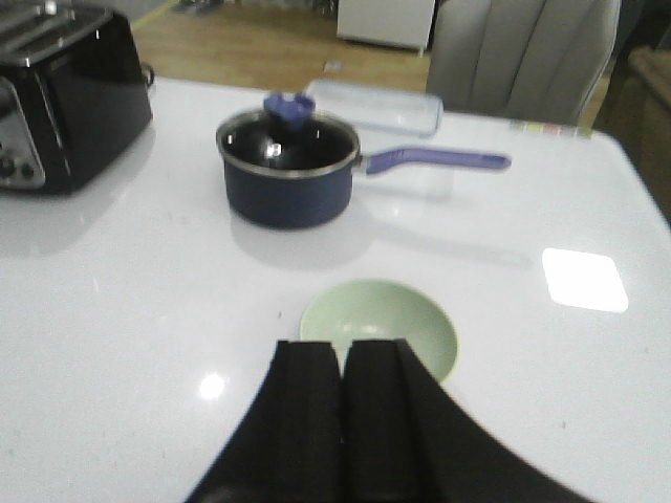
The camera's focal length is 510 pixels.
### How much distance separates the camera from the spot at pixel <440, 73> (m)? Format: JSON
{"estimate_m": 1.564}

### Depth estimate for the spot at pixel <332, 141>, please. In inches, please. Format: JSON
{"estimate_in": 25.2}

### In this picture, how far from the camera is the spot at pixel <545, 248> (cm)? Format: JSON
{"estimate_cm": 63.5}

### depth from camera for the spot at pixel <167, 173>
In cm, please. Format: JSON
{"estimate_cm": 70.2}

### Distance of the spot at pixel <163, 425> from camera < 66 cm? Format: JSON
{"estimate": true}

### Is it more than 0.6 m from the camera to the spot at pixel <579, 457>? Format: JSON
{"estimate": false}

